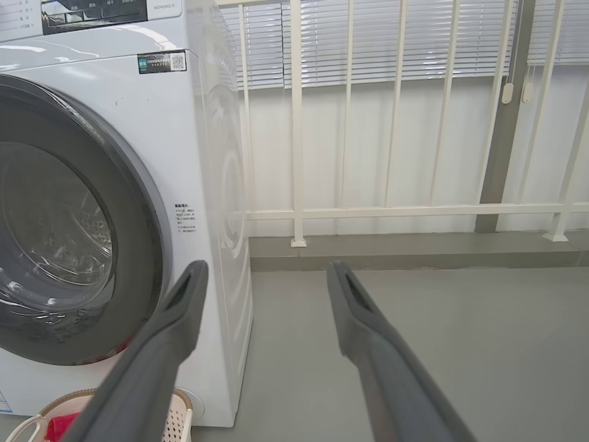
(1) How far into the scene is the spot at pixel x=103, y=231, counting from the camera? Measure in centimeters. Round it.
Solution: approximately 45 cm
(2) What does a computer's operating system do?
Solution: It manages the computer's hardware and lets other programs run on it.
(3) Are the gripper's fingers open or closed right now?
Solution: The gripper is open, with a clear gap between its two fingers.
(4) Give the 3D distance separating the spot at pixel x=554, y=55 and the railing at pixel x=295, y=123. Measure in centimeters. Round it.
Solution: approximately 94 cm
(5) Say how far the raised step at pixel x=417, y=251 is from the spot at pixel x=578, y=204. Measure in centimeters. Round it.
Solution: approximately 65 cm
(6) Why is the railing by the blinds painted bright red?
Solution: The railing is actually a cream or off-white colour, not red.
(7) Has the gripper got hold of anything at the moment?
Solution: No, there is nothing between its fingers.
